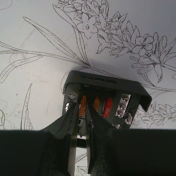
Q1. Is it the case that the fuse box located at x=105, y=81 is closer to the camera than the spot at x=33, y=99? Write 1 for yes and 0 for no.
A1. 1

Q2. What is the distance between the camera and the spot at x=44, y=122?
A2. Close to 19.9 centimeters.

Q3. Give me the depth of the spot at x=7, y=102.
A3. Looks like 18.5 centimeters.

Q4. Does the spot at x=59, y=49 sit beyond the 30 centimeters mark from the camera? Write 1 for yes and 0 for no.
A4. 0

Q5. depth of the spot at x=14, y=110
A5. It's about 19.1 centimeters away.

Q6. is the spot at x=129, y=94 further away than 28 centimeters from cam
Write 1 for yes and 0 for no.
A6. 0

